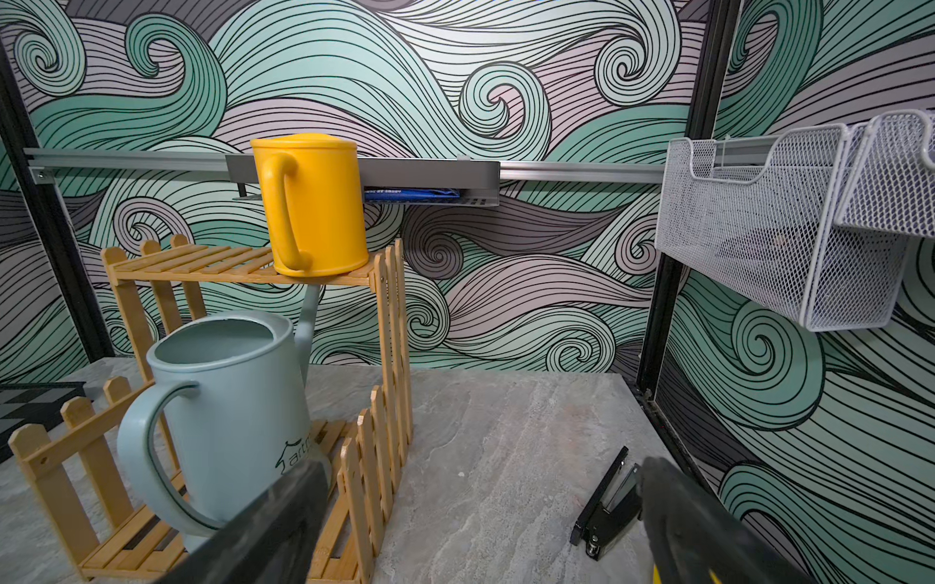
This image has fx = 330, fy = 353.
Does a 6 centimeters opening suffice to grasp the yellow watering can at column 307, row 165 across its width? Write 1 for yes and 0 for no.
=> 0
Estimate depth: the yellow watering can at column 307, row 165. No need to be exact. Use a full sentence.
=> Seen from the camera, the yellow watering can at column 307, row 165 lies at a depth of 29 centimeters.
